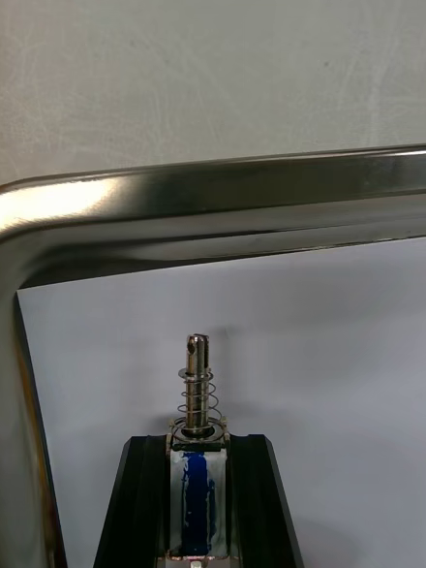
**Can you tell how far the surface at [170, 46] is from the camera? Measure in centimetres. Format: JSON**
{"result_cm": 10.8}

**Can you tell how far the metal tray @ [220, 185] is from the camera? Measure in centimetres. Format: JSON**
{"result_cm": 8.3}

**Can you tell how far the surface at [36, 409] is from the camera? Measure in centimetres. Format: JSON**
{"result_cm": 10.9}

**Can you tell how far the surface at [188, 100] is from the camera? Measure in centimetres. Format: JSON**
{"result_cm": 11.0}

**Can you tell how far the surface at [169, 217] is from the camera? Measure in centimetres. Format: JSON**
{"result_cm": 8.3}

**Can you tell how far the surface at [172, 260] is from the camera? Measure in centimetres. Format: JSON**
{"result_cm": 11.1}

